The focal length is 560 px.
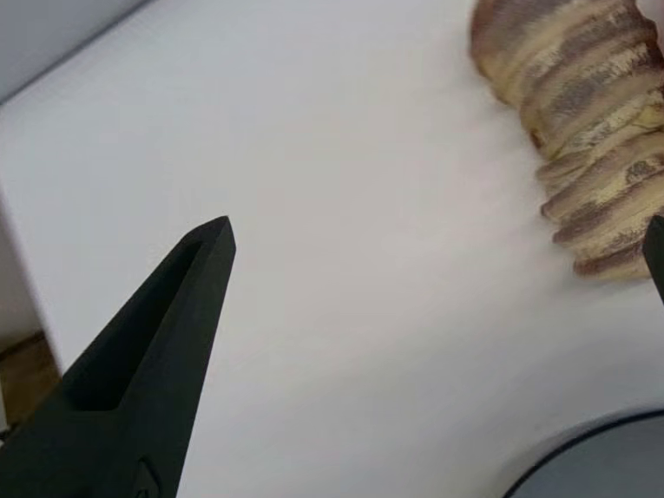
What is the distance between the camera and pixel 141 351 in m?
0.092

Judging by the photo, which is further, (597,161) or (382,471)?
(382,471)

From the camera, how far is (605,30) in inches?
8.31

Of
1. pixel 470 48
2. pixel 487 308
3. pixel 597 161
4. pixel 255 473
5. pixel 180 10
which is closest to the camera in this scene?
pixel 597 161

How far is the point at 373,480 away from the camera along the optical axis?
29.0 centimetres

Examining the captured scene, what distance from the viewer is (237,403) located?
0.322m

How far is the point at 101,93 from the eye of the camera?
36.2cm

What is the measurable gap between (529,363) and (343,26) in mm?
199

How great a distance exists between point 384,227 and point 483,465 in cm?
12.9

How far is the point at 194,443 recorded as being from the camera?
33.2 cm

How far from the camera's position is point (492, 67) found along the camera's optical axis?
0.236 metres

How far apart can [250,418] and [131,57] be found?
225 mm

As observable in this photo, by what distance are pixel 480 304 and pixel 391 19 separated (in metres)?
0.154

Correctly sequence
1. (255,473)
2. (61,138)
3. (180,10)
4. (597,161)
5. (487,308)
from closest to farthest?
1. (597,161)
2. (487,308)
3. (255,473)
4. (180,10)
5. (61,138)

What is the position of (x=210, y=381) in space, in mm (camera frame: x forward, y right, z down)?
(329, -68, 76)

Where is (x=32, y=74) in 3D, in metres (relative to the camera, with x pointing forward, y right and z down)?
(0.373, -0.183, -0.108)

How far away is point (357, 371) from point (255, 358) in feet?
0.197

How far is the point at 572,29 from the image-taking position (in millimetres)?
214

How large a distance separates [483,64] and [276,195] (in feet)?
0.431

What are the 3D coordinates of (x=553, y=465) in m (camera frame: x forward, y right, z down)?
(0.234, 0.097, 0.096)

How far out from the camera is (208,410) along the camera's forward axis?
0.329m

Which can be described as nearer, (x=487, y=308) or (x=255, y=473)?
(x=487, y=308)

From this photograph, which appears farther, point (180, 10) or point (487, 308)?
point (180, 10)
